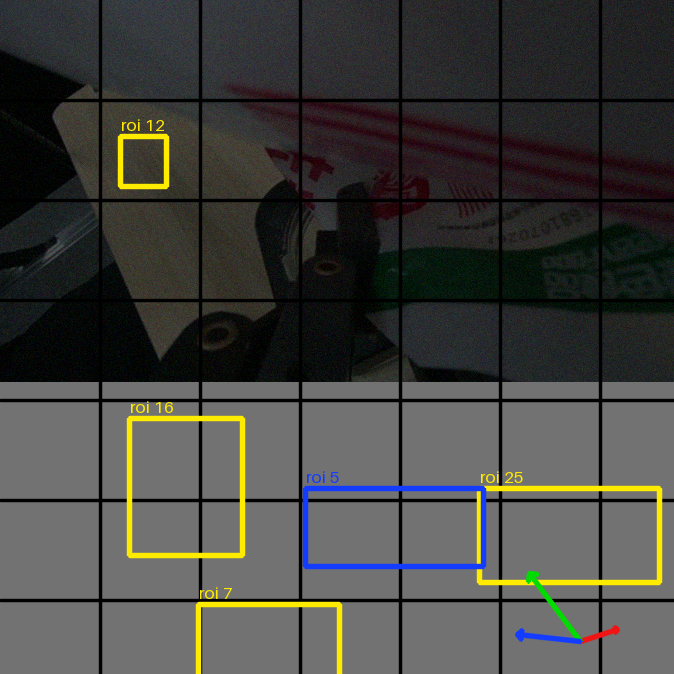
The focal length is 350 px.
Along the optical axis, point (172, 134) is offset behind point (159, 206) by 4.6 centimeters.
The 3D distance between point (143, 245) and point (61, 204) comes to 142.4 centimeters.
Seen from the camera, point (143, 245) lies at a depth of 25.1 centimeters.
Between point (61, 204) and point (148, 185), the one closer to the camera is point (148, 185).
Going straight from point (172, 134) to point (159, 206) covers 7.9 centimeters.
